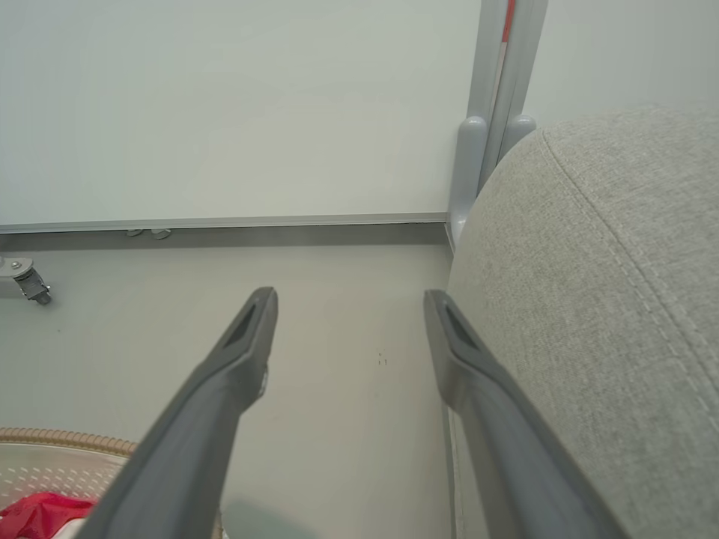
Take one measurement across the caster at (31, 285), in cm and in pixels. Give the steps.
Physical span: about 6.0 cm
Opposite edges: (24, 274), (45, 304)
Span in the image = sqrt((45 - 24)^2 + (304 - 274)^2) = 37 px
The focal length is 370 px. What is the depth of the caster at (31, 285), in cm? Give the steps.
Depth = focal length * physical span / span in the image = 370 * 6.0 / 37 = 60.0 cm
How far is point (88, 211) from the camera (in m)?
0.665
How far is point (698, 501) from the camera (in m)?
0.092
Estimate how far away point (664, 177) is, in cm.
16.5
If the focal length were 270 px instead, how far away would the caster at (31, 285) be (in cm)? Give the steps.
Depth = focal length * physical span / span in the image = 270 * 6.0 / 37 = 43.8 cm
